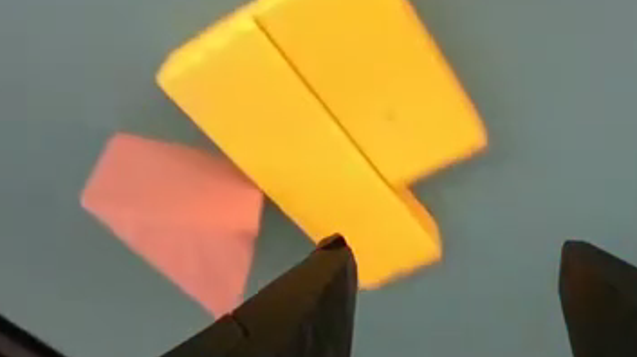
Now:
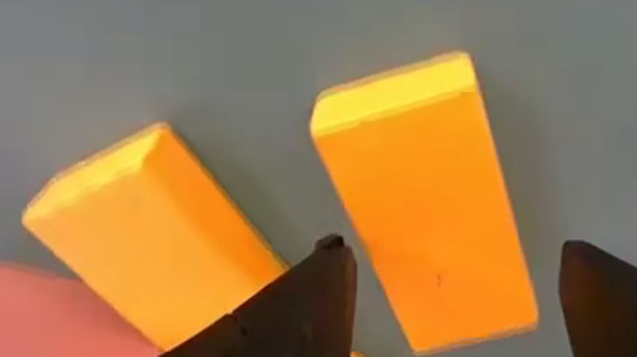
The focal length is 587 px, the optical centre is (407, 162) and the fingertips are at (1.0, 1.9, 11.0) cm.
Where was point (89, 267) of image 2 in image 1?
[210, 123]
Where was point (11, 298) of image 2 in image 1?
[143, 160]
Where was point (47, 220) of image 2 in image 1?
[178, 80]
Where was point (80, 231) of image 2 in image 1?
[205, 88]
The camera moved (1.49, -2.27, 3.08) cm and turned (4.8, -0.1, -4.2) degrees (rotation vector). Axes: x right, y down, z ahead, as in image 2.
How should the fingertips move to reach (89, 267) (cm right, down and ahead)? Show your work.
In image 1: (210, 123)
Lens distortion: small
Without the rotation = (210, 123) rotated by (-4.8, 0.1, 4.2) degrees = (213, 158)
Parallax in x = 213 - 89 = 124 px
Pixels from centre = 213 - 407 = -194 px
Depth = (focal length * move right - pixels from centre * move ahead) / parallax = (587 * 1.49 - (-194) * 3.08) / 124 = (874.63 - (-597.52)) / 124 = 1472.15 / 124 = 11.9 cm
Right of the camera = (x - centre x) * depth / focal length = (89 - 407) * 11.9 / 587 = -6.4 cm
Down from the camera = (y - centre y) * depth / focal length = (267 - 162) * 11.9 / 587 = 2.1 cm
From the fingertips = (right, down, depth) - fingertips = (-6.4, 2.1, 11.9) - (1.0, 1.9, 11.0) = (-7.4, 0.2, 0.9) cm
Would the fingertips close on that exact spot? no
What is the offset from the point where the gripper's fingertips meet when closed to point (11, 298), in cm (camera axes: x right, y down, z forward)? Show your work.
In image 1: (143, 160)
Lens distortion: small
Without the rotation = (143, 160) rotated by (-4.8, 0.1, 4.2) degrees = (143, 190)
Parallax in x = 143 - 11 = 132 px
Pixels from centre = 143 - 407 = -264 px
Depth = (focal length * move right - pixels from centre * move ahead) / parallax = (587 * 1.49 - (-264) * 3.08) / 132 = (874.63 - (-813.12)) / 132 = 1687.75 / 132 = 12.8 cm
Right of the camera: about -8.8 cm
Down from the camera: about 3.0 cm
From the fingertips = (right, down, depth) - fingertips = (-8.8, 3.0, 12.8) - (1.0, 1.9, 11.0) = (-9.8, 1.1, 1.8) cm
Would the fingertips close on that exact spot? no
